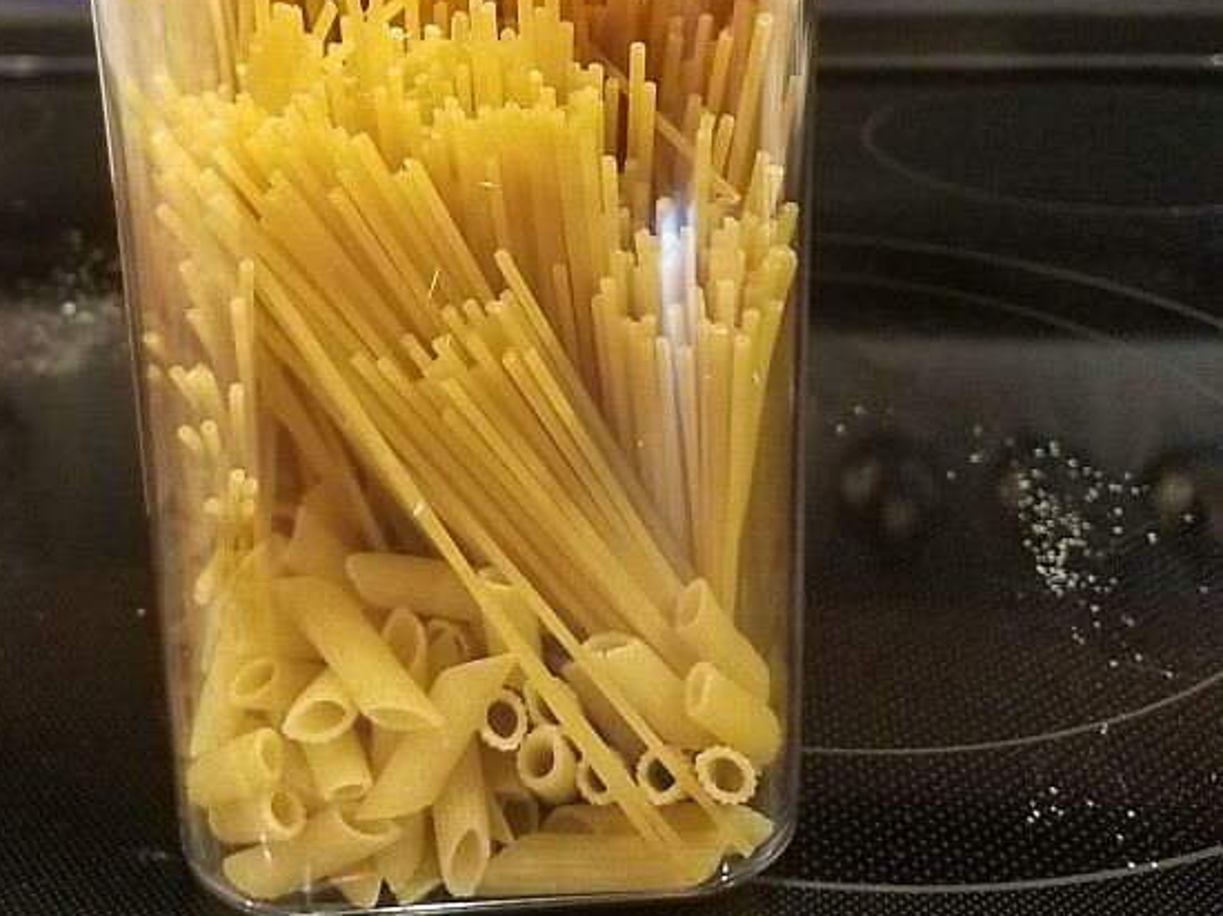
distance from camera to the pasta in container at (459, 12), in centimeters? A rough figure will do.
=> ~45 centimeters
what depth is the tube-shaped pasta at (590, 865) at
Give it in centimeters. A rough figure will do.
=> ~45 centimeters
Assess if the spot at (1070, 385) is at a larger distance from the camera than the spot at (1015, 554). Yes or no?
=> Yes
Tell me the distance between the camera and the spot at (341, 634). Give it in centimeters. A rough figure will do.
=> ~46 centimeters
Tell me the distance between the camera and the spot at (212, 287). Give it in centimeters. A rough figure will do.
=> ~46 centimeters
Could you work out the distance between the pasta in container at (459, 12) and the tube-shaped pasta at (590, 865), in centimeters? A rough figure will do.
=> ~15 centimeters
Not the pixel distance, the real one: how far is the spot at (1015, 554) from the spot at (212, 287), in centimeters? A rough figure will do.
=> ~20 centimeters
